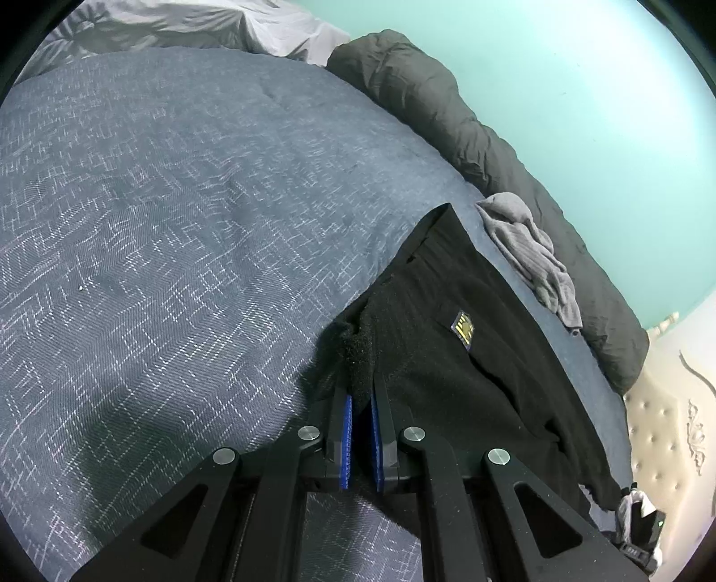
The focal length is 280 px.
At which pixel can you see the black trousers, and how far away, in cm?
[452, 358], 19.2 cm

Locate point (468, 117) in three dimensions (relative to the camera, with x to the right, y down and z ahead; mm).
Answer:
(335, -571, 650)

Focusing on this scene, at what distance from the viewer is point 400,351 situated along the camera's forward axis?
16.8 cm

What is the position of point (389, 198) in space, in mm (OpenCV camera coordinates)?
(39, -134, 327)

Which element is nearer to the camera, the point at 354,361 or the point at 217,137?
the point at 354,361

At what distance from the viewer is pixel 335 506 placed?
4.34 inches

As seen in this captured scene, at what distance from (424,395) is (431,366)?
2.1cm

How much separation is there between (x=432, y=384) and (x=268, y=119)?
334 millimetres

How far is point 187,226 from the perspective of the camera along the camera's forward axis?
0.134 meters

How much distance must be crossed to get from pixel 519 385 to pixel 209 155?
34.9 centimetres

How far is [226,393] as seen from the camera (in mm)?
109

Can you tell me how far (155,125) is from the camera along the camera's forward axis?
0.149 meters

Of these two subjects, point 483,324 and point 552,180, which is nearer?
point 483,324

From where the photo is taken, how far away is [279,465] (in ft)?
0.204

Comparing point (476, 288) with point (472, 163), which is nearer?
point (476, 288)

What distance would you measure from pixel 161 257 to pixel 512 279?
1.826 ft

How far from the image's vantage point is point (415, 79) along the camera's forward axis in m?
0.574

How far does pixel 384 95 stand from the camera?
2.060 feet
